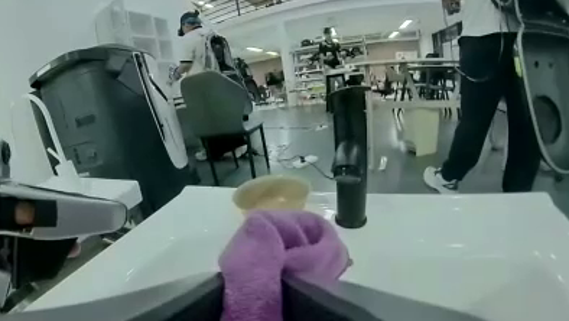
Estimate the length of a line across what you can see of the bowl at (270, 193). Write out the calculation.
Actual span ≈ 12.2 cm
Edges: (232, 197), (310, 189)
Span in the image = √((310 − 232)² + (197 − 189)²) = 78 px
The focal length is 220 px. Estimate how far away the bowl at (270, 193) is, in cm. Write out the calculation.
Depth = focal length × actual span / span in the image = 220 × 12.2 / 78 = 34.4 cm
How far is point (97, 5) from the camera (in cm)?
162.1
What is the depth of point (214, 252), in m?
0.284
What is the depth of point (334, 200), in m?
0.334
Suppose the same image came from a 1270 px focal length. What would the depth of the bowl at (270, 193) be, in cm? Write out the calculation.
Depth = focal length × actual span / span in the image = 1270 × 12.2 / 78 = 198.6 cm
